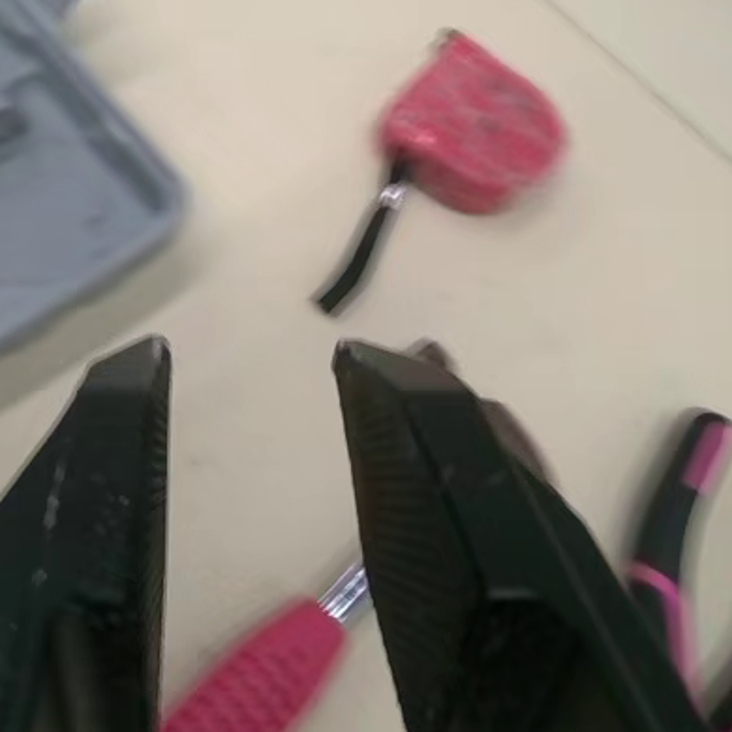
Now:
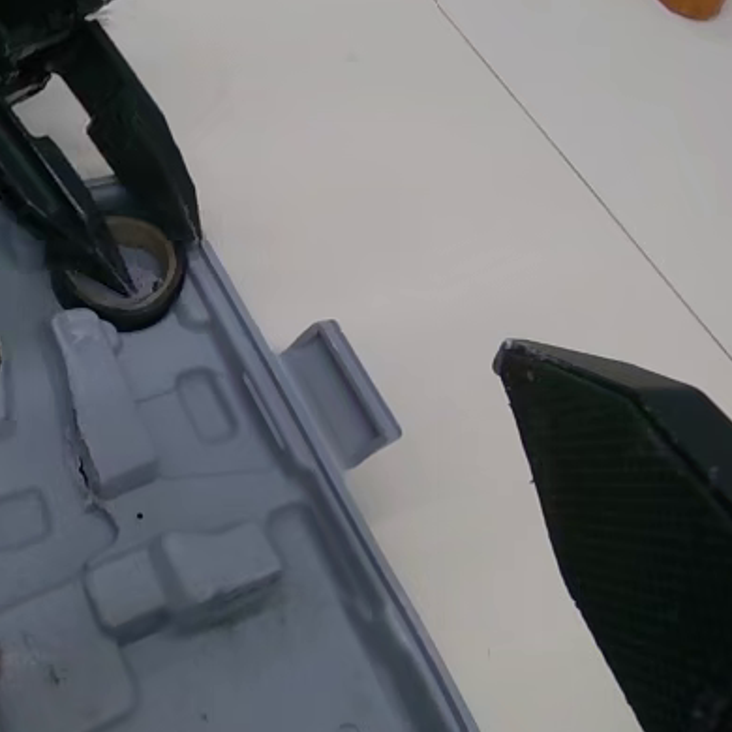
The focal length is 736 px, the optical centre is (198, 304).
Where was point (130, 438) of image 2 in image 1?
out of view
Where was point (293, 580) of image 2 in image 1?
[41, 131]
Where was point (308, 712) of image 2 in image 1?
[56, 209]
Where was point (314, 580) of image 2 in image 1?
[54, 123]
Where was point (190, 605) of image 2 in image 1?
out of view
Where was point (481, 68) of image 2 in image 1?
out of view
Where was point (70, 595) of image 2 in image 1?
out of view
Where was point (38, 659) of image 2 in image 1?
out of view
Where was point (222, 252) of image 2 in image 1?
out of view
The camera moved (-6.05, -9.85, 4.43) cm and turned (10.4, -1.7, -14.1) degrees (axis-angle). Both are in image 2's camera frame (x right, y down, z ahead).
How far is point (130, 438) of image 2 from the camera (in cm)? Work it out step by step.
Match in image 1: out of view, so can't triangulate
Depth by eye ~ 20.1 cm
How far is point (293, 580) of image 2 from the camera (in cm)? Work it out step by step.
Match in image 1: (41, 131)
Lens distortion: small
Without the rotation = (41, 131) rotated by (-10.4, 1.7, 14.1) degrees = (97, 238)
Disparity in y = 238 - 580 = -342 px
Pixels from centre = 238 - 304 = -66 px
Depth = (focal length * move down - pixels from centre * move ahead) / disparity = (736 * (-9.85) - (-66) * 4.43) / (-342) = (-7249.6 - (-292.38)) / (-342) = -6957.22 / (-342) = 20.3 cm
